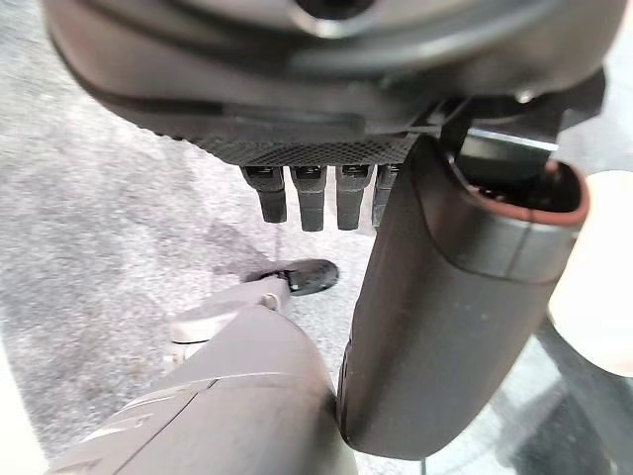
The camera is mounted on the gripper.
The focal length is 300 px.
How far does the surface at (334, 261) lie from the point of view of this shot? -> About 607 mm.
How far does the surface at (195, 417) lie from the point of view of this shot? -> About 122 mm.
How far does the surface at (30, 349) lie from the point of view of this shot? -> About 525 mm.
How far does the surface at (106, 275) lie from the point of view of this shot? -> About 554 mm.
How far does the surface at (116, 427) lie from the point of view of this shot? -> About 131 mm.
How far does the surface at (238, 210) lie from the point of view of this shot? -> About 591 mm.
